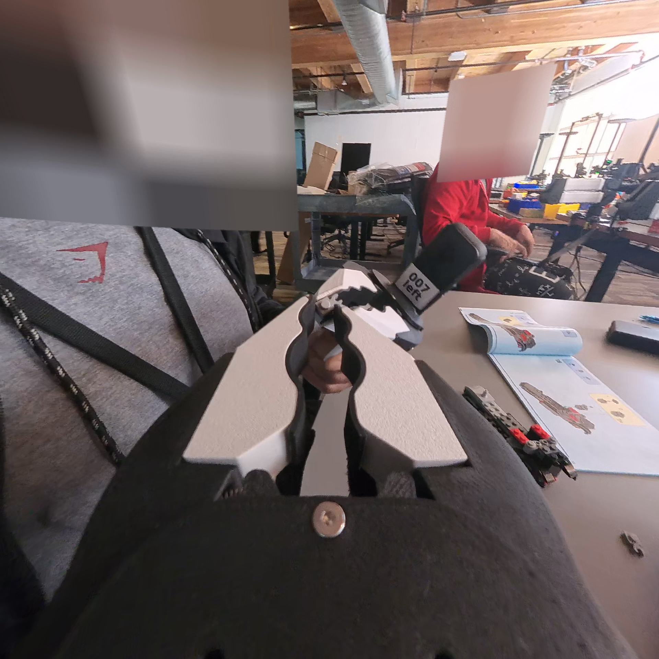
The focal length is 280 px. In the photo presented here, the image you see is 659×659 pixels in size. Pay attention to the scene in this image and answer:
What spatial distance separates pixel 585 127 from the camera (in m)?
4.86

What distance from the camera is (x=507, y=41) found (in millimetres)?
4233

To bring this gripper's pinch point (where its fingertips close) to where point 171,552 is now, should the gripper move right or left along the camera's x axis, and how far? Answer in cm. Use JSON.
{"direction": "left", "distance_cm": 2.5}

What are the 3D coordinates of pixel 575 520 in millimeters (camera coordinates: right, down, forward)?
(205, 160, 231)

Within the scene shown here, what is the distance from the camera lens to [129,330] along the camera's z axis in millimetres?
208

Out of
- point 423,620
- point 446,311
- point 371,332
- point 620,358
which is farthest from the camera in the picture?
point 446,311

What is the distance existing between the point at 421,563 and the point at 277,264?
143.06 inches

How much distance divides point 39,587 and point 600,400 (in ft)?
1.76

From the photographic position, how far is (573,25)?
402.5 cm

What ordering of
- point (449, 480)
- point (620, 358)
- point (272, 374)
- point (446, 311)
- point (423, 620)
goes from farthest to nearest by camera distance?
point (446, 311), point (620, 358), point (272, 374), point (449, 480), point (423, 620)

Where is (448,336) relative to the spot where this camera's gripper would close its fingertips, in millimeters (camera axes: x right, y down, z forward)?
(210, 28, 331)

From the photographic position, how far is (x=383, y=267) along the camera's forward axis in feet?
8.16

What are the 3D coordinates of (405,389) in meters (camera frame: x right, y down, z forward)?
(0.023, 0.018, 0.084)

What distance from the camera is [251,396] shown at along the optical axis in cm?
7.9

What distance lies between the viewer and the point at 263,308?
1.435ft

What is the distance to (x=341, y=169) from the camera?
12.982 feet

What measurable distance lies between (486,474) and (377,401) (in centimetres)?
3.0

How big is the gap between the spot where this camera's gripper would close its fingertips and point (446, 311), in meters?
0.48

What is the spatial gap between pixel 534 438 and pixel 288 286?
2765 millimetres

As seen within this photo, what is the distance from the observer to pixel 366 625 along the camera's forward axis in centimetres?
3.9

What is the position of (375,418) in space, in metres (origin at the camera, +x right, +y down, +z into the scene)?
(0.012, 0.024, 0.074)

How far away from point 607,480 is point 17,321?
1.550 ft

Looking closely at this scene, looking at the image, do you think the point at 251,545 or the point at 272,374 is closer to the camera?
the point at 251,545

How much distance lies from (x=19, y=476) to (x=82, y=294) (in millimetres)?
112

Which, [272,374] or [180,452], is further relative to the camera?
[272,374]

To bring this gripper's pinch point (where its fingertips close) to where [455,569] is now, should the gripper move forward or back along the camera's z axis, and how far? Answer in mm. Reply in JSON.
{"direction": "back", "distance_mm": 108}
